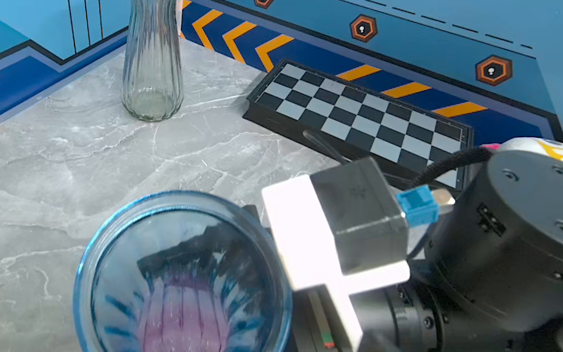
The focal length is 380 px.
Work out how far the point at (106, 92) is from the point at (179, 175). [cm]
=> Straight line: 22.3 cm.
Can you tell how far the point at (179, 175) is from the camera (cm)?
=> Somewhere near 51.6 cm.
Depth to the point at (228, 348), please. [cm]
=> Looks like 19.4 cm.
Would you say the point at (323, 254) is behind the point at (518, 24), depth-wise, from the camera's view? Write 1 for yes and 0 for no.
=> 0
